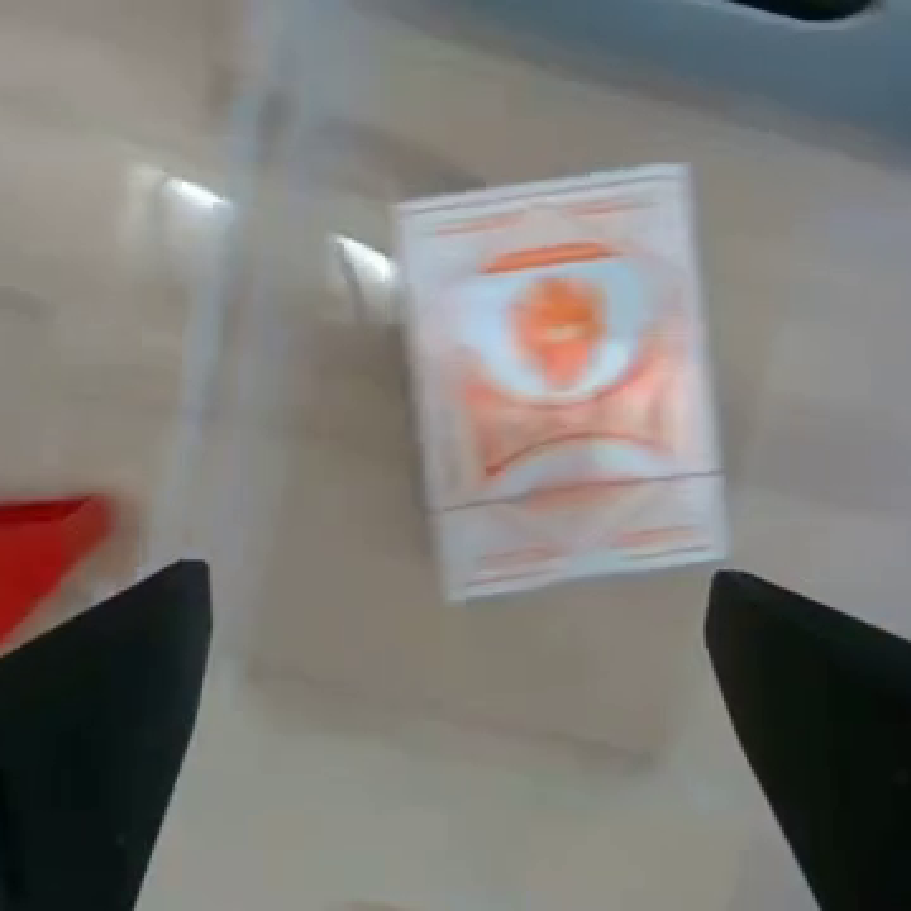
What's the remaining forward stroke to the red-white card near x=560, y=380? 0.089 metres.
For the next grasp on the red-white card near x=560, y=380, shift left or shift right? Right.
In the gripper frame, where vertically is the red-white card near x=560, y=380 compared with the gripper's line of pointing? Up by 0.006 metres.
